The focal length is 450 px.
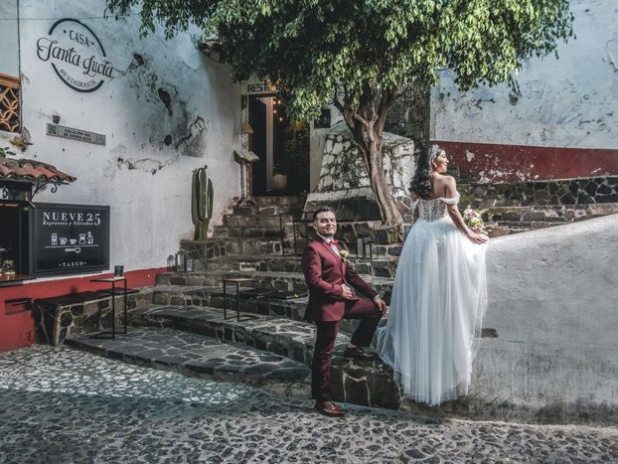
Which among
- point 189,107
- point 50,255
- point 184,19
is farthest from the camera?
point 189,107

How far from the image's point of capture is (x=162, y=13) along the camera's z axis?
7137mm

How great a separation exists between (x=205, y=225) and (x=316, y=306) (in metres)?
6.15

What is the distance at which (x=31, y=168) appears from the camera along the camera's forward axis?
561 centimetres

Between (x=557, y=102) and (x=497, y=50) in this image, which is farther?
(x=557, y=102)

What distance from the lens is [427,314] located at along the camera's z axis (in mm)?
3723

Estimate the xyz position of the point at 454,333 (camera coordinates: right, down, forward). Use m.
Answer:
(1.17, 0.82, 3.64)

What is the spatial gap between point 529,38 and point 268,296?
19.9 ft

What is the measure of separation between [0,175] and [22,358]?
2.21 meters

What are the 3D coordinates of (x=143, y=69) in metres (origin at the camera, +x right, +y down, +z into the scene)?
(-2.98, -2.94, 8.16)

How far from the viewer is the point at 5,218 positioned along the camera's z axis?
605 cm

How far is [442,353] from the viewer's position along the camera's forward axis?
3.64 m

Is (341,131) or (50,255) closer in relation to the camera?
(50,255)

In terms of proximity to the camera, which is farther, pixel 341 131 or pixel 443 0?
pixel 341 131

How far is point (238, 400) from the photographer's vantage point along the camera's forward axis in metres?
4.24

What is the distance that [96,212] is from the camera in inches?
265

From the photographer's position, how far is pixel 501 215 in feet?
26.8

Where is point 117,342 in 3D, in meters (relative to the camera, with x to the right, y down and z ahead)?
(-2.56, 1.47, 6.05)

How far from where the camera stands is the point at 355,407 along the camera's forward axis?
4.01 m

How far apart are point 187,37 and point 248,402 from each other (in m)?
7.90

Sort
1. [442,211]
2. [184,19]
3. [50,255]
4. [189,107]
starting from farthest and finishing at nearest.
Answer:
[189,107] → [184,19] → [50,255] → [442,211]

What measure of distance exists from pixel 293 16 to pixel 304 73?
84 centimetres

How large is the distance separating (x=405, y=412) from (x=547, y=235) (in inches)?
74.0
